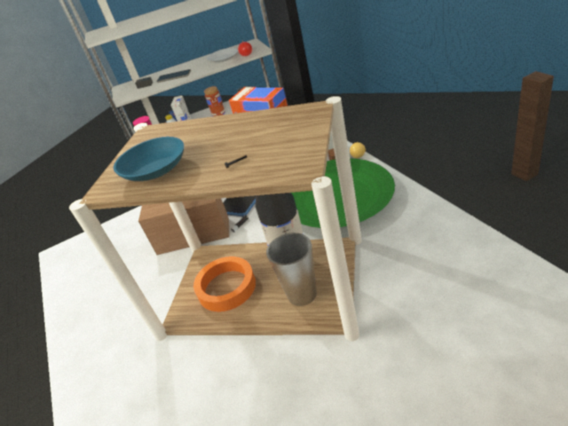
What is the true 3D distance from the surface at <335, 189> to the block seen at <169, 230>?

33.5 centimetres

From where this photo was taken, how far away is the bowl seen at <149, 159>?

58.7 centimetres

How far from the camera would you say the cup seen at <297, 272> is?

62.3 centimetres

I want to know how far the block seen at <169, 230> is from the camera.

83.3 centimetres

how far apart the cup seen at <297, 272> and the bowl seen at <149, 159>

25.2 centimetres

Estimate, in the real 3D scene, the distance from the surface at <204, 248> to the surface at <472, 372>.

49.4 centimetres

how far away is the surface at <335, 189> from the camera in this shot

90.0 centimetres

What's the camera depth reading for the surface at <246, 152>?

55.4 centimetres

